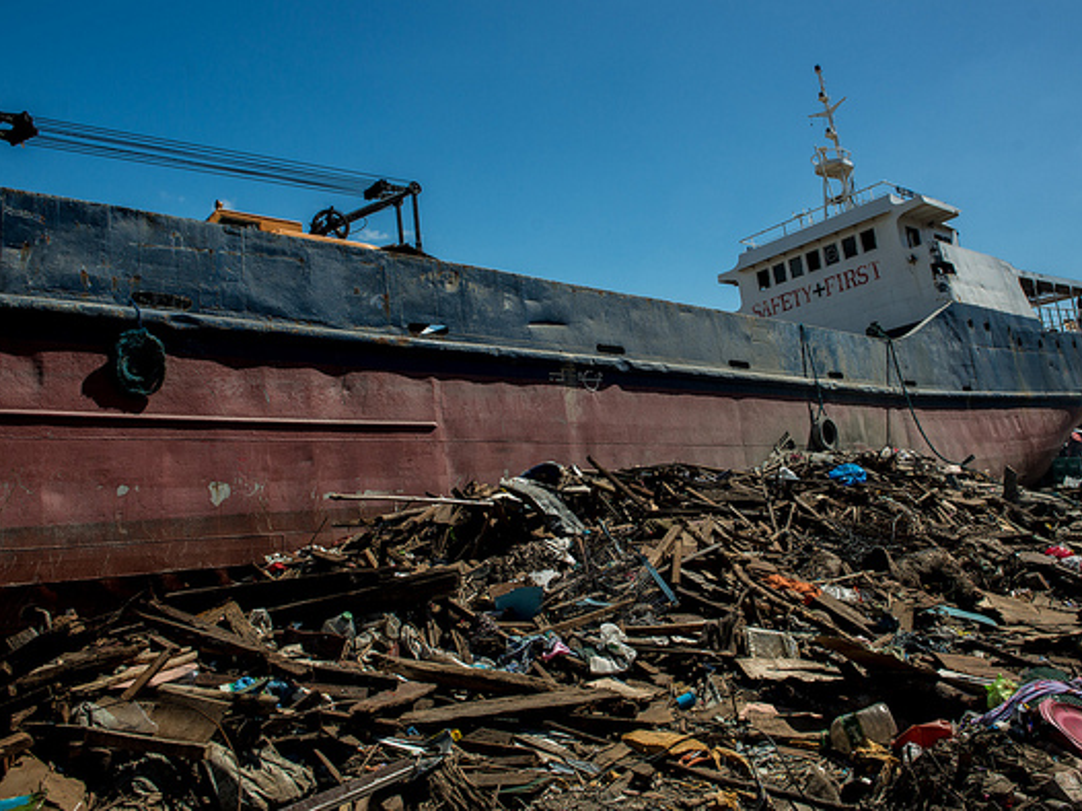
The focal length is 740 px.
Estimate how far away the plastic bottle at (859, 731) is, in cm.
348.0
